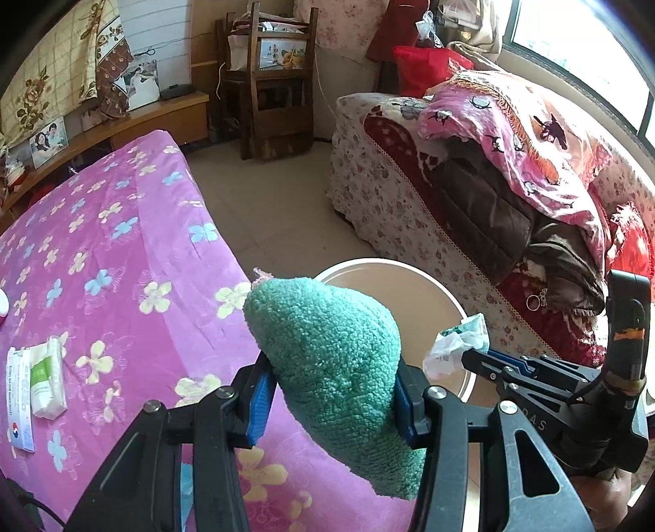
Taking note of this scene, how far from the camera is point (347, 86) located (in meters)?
1.146

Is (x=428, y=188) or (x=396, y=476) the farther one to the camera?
(x=428, y=188)

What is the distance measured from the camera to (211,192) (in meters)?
1.026

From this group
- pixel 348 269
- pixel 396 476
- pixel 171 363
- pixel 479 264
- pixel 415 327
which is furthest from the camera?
pixel 479 264

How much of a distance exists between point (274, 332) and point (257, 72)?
1325mm

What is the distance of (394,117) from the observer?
0.522m

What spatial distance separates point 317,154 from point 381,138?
0.900 metres

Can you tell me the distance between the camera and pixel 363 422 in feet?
0.256

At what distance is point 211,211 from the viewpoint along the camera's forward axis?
0.945m

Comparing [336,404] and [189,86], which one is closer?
[336,404]

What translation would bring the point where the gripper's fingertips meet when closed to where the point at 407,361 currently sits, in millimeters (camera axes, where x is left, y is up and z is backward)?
(-169, -132, -360)

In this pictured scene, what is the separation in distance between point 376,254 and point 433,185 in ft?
1.335

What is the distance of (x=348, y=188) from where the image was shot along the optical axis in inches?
32.98

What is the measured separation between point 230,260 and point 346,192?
70.6 cm

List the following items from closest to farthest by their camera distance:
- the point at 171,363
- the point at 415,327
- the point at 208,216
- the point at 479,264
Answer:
the point at 171,363 → the point at 208,216 → the point at 415,327 → the point at 479,264

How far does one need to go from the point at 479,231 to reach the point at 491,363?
0.388m

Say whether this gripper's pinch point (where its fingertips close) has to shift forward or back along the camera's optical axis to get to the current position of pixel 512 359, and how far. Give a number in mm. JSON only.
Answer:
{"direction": "forward", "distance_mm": 24}

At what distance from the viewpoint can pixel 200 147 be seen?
4.271 feet

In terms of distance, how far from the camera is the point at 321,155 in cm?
134.9

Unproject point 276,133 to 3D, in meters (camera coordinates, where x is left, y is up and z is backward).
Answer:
(0.262, 0.772, -1.134)

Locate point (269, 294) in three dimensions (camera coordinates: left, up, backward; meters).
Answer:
(0.022, -0.005, -0.096)

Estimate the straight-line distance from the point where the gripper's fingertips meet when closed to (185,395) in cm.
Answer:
12.4

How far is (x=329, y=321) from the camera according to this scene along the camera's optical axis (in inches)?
3.40

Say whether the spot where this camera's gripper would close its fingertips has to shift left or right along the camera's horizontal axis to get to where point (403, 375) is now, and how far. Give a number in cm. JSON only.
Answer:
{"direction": "right", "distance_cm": 2.9}

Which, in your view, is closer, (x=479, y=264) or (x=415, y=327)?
(x=415, y=327)

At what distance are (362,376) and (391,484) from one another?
5.2 centimetres

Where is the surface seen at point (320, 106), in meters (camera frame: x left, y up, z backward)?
(0.038, 1.030, -1.219)
